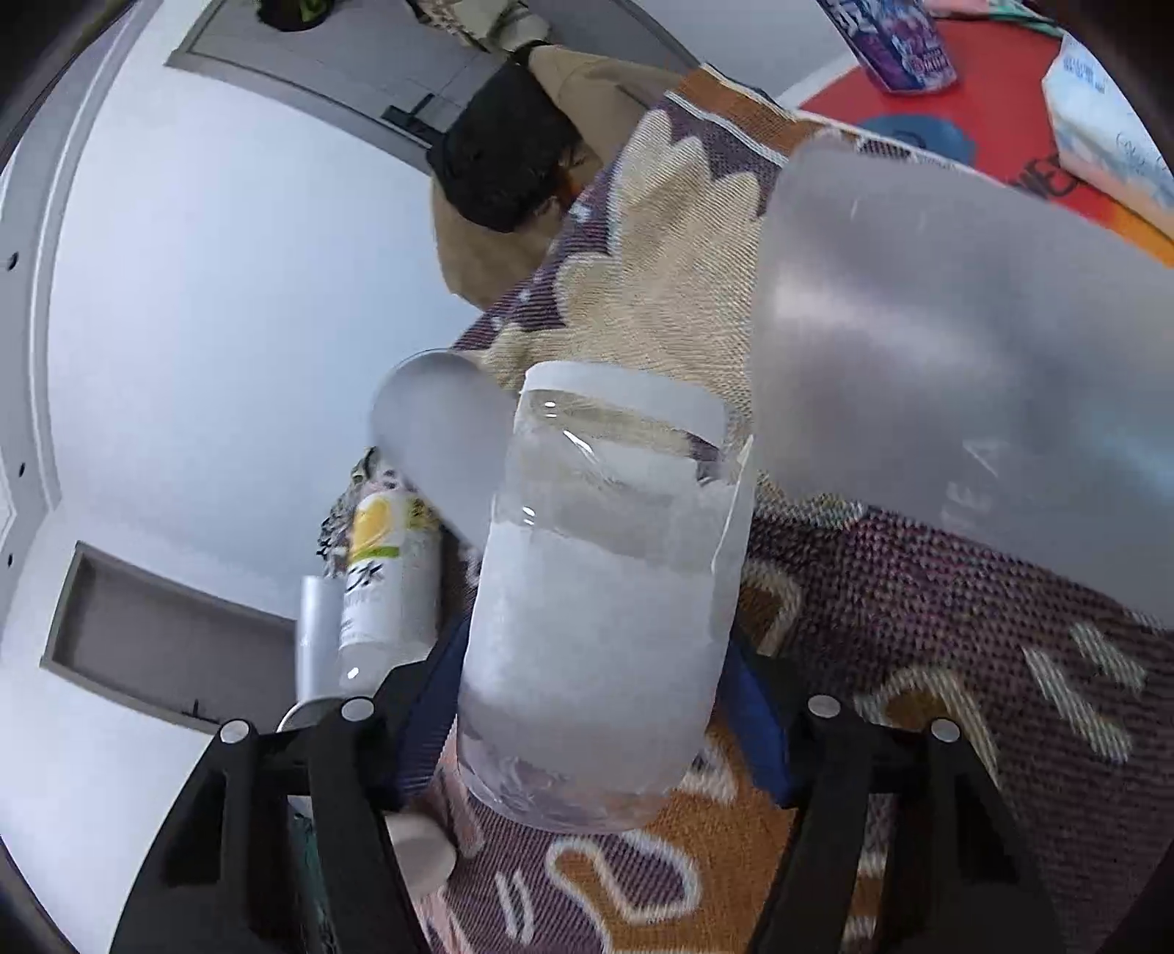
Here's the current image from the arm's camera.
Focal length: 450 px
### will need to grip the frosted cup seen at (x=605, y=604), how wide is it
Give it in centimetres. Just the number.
5.3

